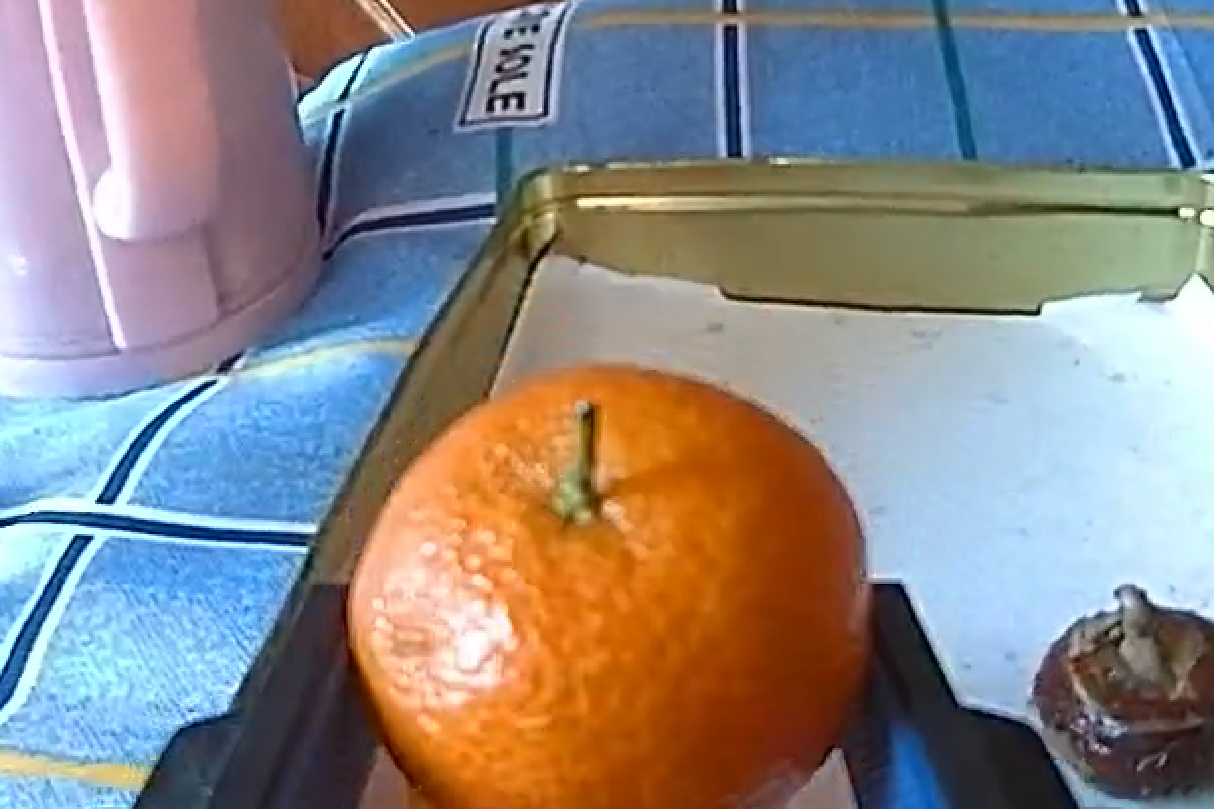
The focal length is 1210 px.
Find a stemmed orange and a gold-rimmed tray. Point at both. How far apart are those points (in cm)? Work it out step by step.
Stemmed orange: at (609, 606), depth: about 9.1 cm
Gold-rimmed tray: at (847, 202), depth: about 32.5 cm
Difference in the image plane: about 8.4 cm
Depth difference = 32.5 - 9.1 = 23.4 cm
Straight-line distance = sqrt(difference in the image plane^2 + depth difference^2) = sqrt(8.4^2 + 23.4^2) = 24.9 cm
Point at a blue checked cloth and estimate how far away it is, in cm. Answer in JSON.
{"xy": [1035, 60], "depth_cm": 40.8}
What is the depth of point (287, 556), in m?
0.261
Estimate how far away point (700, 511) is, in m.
0.097
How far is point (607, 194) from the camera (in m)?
0.334
